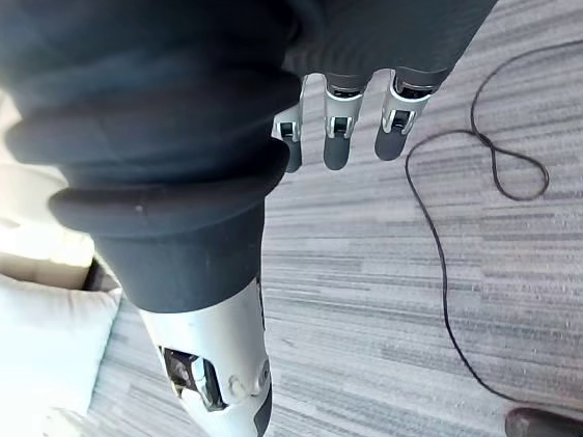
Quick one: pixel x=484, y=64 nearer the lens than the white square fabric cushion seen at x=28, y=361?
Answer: Yes.
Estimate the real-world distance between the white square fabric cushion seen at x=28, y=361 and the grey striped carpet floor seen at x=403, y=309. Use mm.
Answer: roughly 1115 mm
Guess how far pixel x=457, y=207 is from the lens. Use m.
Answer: The camera is 0.638 m from pixel x=457, y=207.
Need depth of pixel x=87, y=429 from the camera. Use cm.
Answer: That's 101.4 cm.
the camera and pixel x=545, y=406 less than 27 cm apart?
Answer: No.
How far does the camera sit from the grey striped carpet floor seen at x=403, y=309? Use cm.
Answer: Depth: 63.5 cm.
